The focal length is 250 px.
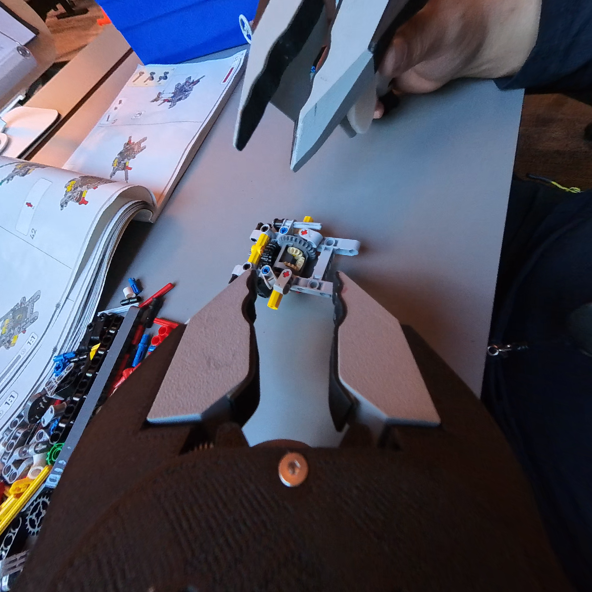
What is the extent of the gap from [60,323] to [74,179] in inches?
5.26

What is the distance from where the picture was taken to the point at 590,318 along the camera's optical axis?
133 millimetres

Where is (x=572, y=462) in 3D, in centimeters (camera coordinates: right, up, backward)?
(15.4, -9.3, -13.8)

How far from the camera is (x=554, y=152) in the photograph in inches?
36.79

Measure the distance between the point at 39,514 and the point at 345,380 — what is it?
0.704 ft

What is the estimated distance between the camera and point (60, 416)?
0.17 metres

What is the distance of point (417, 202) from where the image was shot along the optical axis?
18.7cm

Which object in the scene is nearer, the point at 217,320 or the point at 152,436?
the point at 152,436

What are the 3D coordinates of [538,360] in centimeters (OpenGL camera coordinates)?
(15.2, -4.1, -15.6)

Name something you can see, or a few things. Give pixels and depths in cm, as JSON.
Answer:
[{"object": "tabletop", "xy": [416, 224], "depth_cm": 18.0}, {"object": "small gear assembly", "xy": [288, 253], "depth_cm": 17.0}]

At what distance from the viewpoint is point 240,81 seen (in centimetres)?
31.9

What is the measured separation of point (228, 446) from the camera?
56 mm

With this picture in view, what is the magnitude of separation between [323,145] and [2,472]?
34.8 centimetres

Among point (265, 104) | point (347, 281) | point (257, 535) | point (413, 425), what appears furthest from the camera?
point (265, 104)

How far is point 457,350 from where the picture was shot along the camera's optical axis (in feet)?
0.47

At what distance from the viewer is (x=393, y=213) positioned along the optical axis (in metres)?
0.19

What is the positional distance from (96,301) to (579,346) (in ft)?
1.09

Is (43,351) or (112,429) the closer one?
(112,429)
